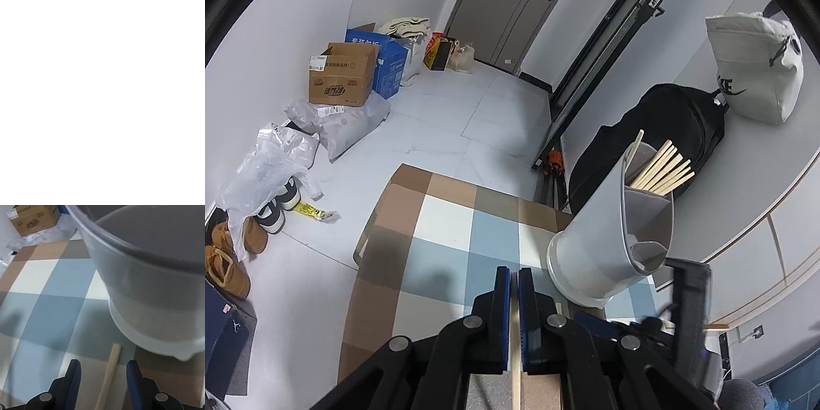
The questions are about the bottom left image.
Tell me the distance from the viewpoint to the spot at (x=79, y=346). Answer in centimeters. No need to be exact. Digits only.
15
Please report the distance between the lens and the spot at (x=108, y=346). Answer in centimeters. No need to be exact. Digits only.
14
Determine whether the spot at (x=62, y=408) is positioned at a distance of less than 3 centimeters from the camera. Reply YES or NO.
NO
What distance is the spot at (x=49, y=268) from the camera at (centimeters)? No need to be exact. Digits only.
22
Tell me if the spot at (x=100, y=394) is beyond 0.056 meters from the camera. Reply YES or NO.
YES
